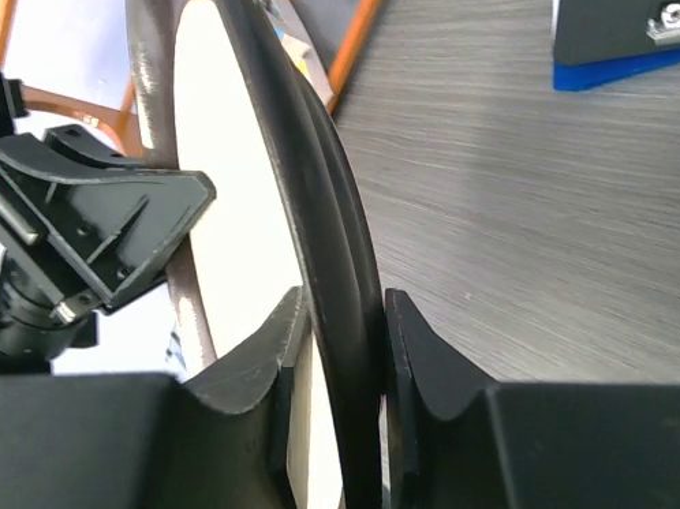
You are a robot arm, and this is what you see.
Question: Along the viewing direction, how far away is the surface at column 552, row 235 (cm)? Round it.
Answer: around 34 cm

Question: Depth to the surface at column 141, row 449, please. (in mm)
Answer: around 39 mm

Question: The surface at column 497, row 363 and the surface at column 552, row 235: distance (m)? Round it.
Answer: around 0.10 m

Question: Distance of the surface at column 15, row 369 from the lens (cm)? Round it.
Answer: around 34 cm

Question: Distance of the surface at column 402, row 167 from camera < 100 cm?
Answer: yes

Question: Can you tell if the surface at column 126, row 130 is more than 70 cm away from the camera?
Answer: no

